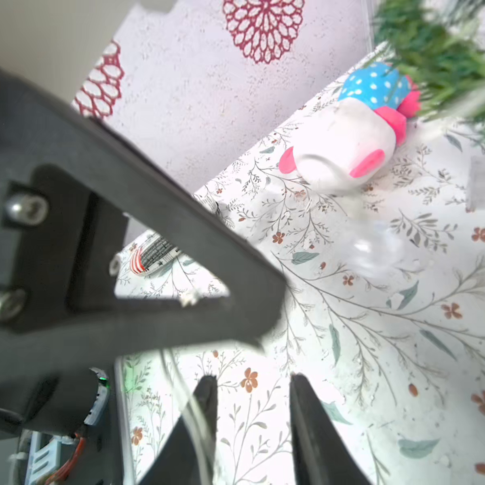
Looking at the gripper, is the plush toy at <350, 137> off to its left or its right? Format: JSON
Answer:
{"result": "right"}
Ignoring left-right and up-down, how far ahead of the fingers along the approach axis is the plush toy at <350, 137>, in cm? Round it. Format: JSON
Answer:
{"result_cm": 26}
